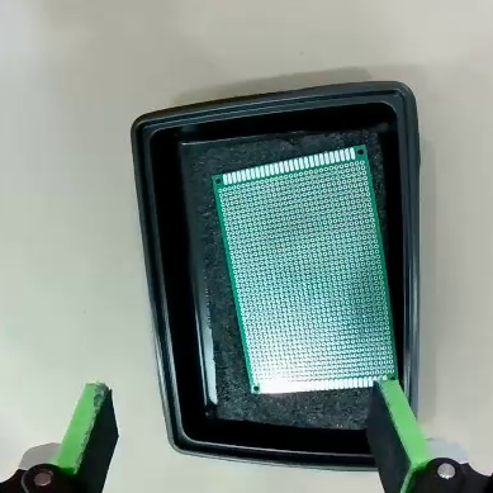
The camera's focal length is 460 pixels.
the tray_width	13.3 cm.
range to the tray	23.3 cm.
